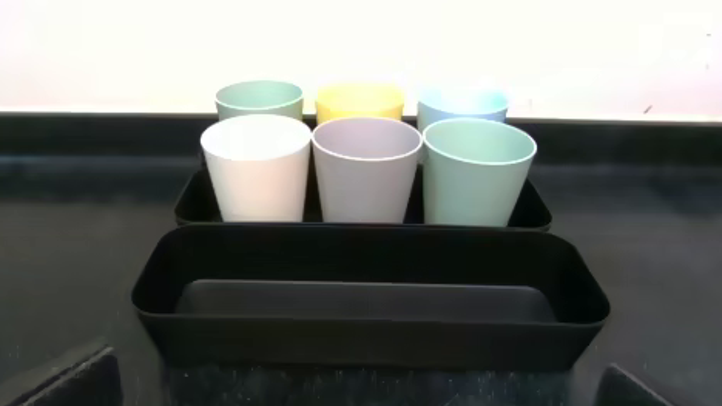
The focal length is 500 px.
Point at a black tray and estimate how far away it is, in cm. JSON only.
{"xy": [451, 298], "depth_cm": 33.7}
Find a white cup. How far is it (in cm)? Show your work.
Location: (255, 144)
Edge pixels: (209, 168), (307, 168)
Size in the image = 307 - 209 = 98 px
True size ≈ 6.7 cm
Depth = focal length × true size / size in the image = 500 × 6.7 / 98 = 34.2 cm
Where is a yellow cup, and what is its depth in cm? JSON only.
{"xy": [344, 99], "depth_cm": 40.8}
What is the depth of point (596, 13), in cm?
43.4
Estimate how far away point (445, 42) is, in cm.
45.2
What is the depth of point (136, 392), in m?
0.27
